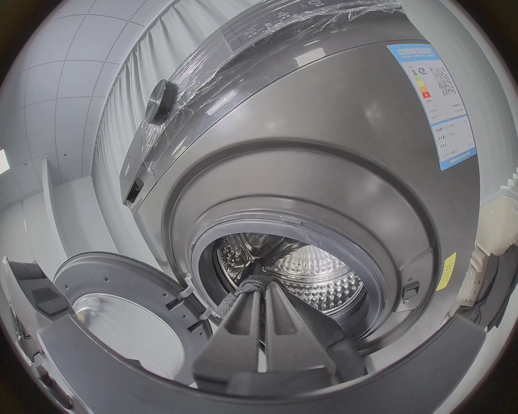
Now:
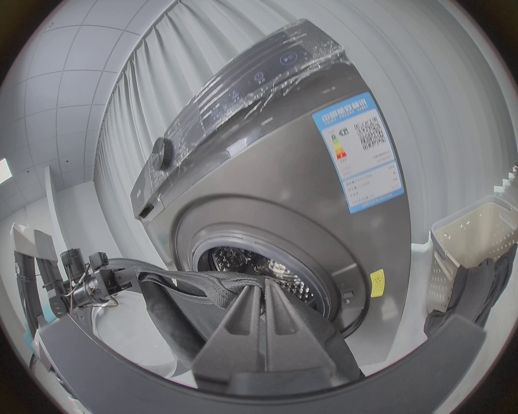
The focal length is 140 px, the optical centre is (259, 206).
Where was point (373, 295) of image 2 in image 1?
[438, 288]
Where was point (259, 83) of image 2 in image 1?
[318, 6]
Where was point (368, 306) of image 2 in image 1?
[426, 303]
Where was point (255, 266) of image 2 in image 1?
[263, 266]
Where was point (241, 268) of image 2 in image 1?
[247, 268]
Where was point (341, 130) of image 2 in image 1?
[420, 69]
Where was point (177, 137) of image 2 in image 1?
[186, 76]
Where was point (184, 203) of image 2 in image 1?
[185, 168]
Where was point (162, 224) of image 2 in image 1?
[153, 206]
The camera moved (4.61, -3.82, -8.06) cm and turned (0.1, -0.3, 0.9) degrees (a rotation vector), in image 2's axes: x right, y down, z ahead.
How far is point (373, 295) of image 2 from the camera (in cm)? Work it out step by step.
Same point in image 1: (438, 288)
Lens distortion: too large to triangulate
Depth by eye ≈ 15.3 cm
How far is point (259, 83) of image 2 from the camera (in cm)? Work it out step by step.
Same point in image 1: (318, 6)
Lens distortion: too large to triangulate
Depth by eye ≈ 11.9 cm
